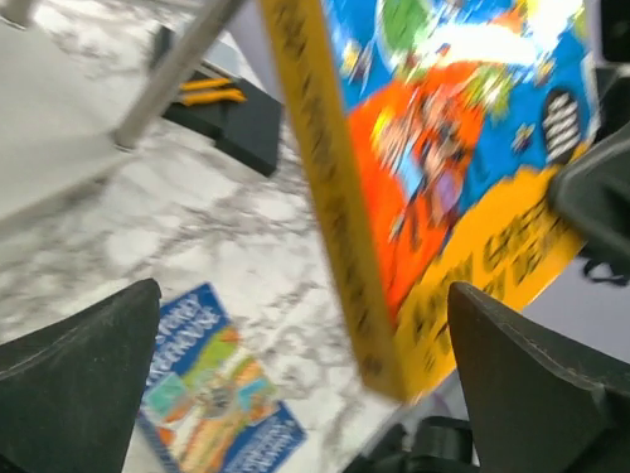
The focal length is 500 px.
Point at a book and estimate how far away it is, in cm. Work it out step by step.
Pixel: (216, 420)
Edge pixels: (153, 443), (263, 372)
Span in the image = √((263 − 153)² + (443 − 372)²) = 131 px
Physical span ≈ 13.1 cm
Depth = focal length × physical span ÷ span in the image = 500 × 13.1 ÷ 131 = 50.0 cm
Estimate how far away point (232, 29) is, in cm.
90.7
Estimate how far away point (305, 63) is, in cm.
12.5
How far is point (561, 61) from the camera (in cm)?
18.3
